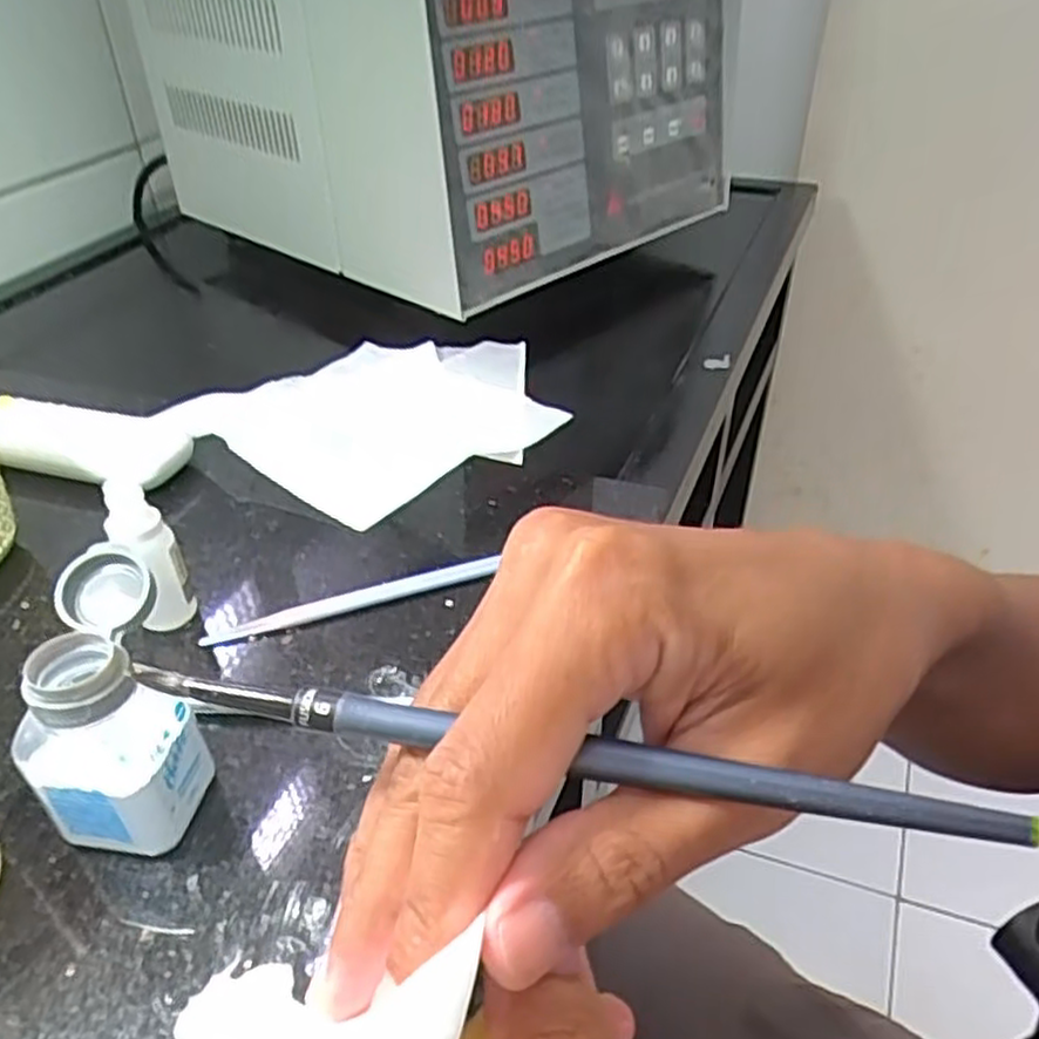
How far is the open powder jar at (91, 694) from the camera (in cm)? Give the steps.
Endpoints: (65, 568), (161, 857)
Real span ≈ 9.8 cm
Span in pixels = √((161 - 65)² + (857 - 568)²) = 305 px
Focal length ≈ 850 px
Depth = focal length × real span / span in pixels = 850 × 9.8 / 305 = 27.3 cm
